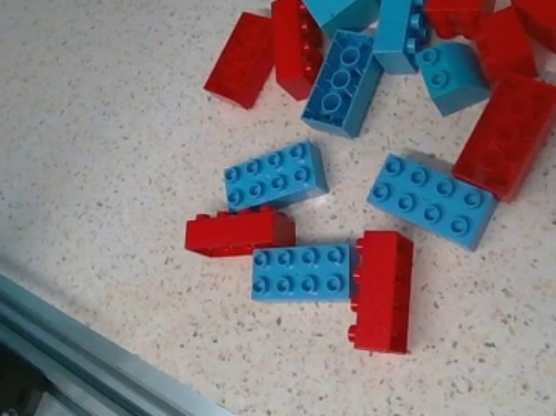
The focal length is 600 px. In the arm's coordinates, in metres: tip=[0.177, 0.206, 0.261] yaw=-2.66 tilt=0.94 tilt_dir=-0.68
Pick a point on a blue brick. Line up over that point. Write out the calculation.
Blue brick: at (304, 274)
Spot straight below the gripper: (512, 398)
Offset right in the image ~ -0.102 m
Offset up in the image ~ 0.070 m
Image right, in the arm's axes = (cos(yaw), sin(yaw)) = (cos(-2.66), sin(-2.66)) = (-0.886, -0.463)
Image up, in the arm's axes = (-sin(yaw), cos(yaw)) = (0.463, -0.886)
Move = offset right * image right + offset up * image up = -0.102 * (-0.886, -0.463) + 0.070 * (0.463, -0.886) = (0.123, -0.015) m
Target = tip + move = (0.177, 0.206) + (0.123, -0.015) = (0.300, 0.191) m
Distance to move = sqrt(0.123**2 + (-0.015)**2) = 0.124 m
Lined up already (within 0.02 m)? 0.124 >= 0.02, so no
